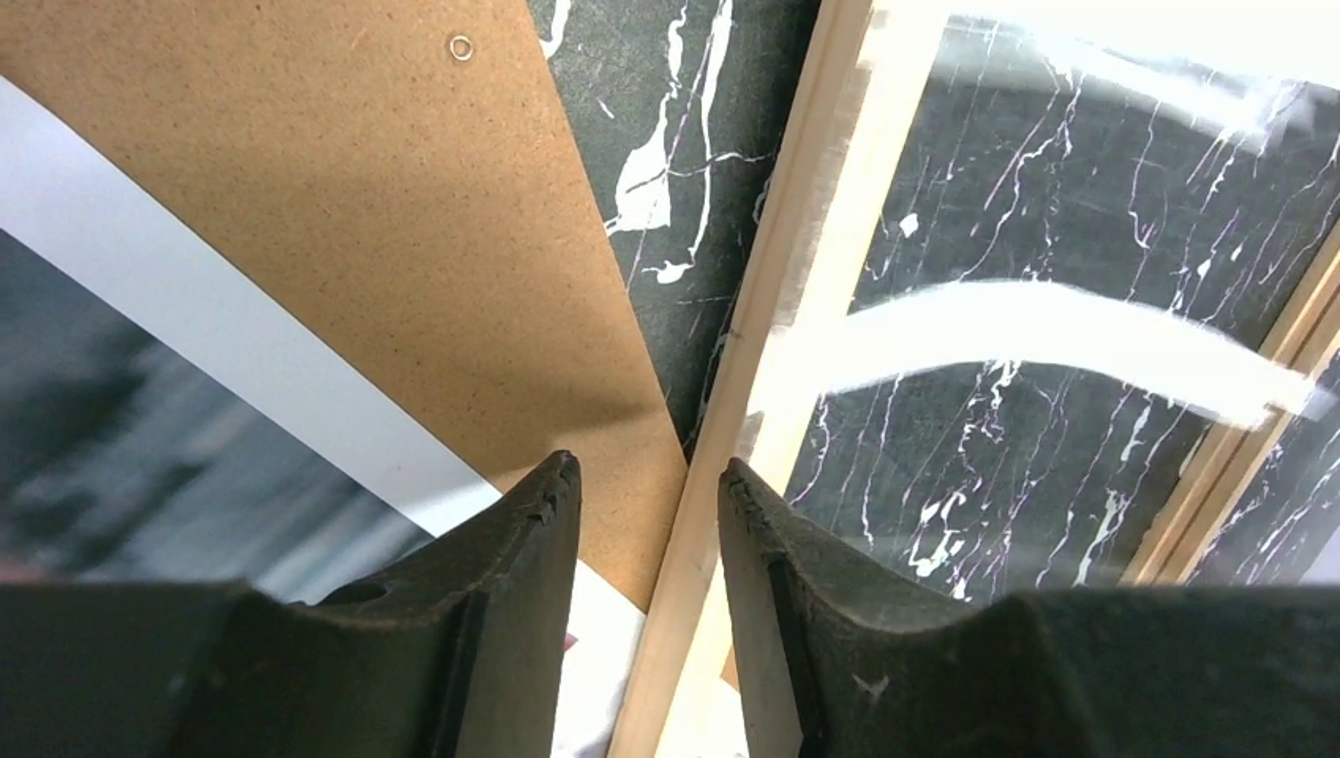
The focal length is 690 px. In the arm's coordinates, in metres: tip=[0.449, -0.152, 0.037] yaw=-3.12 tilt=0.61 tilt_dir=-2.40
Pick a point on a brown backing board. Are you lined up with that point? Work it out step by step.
Brown backing board: at (361, 158)
Spot straight below the gripper: (616, 433)
Error right in the picture ≈ -0.045 m
Error up in the picture ≈ 0.066 m
Picture right, in the arm's axes = (cos(yaw), sin(yaw)) = (cos(-3.12), sin(-3.12)) = (-1.000, -0.022)
Picture up, in the arm's axes = (-sin(yaw), cos(yaw)) = (0.022, -1.000)
Move = error right * picture right + error up * picture up = -0.045 * (-1.000, -0.022) + 0.066 * (0.022, -1.000) = (0.046, -0.065) m
Goal = tip + move = (0.449, -0.152) + (0.046, -0.065) = (0.495, -0.217) m
Distance to move = sqrt(0.046^2 + (-0.065)^2) = 0.080 m
Lined up (within 0.02 m)? 0.080 >= 0.02, so no
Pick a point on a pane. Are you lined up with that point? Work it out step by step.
Pane: at (1119, 172)
Spot straight below the gripper: (616, 433)
Error right in the picture ≈ 0.175 m
Error up in the picture ≈ 0.045 m
Picture right, in the arm's axes = (cos(yaw), sin(yaw)) = (cos(-3.12), sin(-3.12)) = (-1.000, -0.022)
Picture up, in the arm's axes = (-sin(yaw), cos(yaw)) = (0.022, -1.000)
Move = error right * picture right + error up * picture up = 0.175 * (-1.000, -0.022) + 0.045 * (0.022, -1.000) = (-0.174, -0.049) m
Goal = tip + move = (0.449, -0.152) + (-0.174, -0.049) = (0.275, -0.201) m
Distance to move = sqrt((-0.174)^2 + (-0.049)^2) = 0.181 m
Lined up (within 0.02 m)? 0.181 >= 0.02, so no
